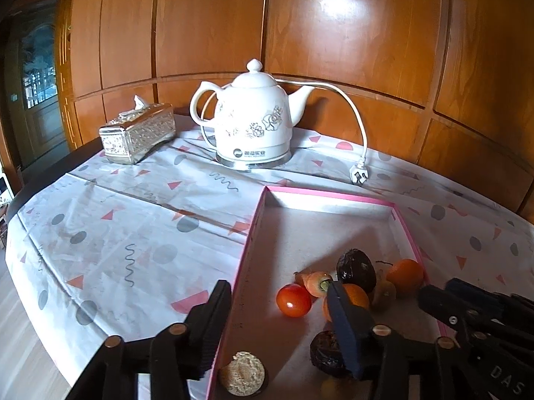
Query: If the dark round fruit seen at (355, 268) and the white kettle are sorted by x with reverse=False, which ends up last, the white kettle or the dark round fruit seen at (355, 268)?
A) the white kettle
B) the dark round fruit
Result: B
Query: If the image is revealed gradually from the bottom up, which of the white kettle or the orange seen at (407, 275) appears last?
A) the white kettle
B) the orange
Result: A
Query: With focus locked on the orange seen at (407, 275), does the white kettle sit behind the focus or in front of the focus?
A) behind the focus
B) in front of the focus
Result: A
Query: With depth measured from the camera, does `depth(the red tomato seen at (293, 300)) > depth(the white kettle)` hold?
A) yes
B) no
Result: B
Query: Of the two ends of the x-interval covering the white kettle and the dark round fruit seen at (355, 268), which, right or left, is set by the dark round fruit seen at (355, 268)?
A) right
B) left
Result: A
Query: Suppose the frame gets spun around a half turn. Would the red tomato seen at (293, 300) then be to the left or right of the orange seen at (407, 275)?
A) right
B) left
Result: A
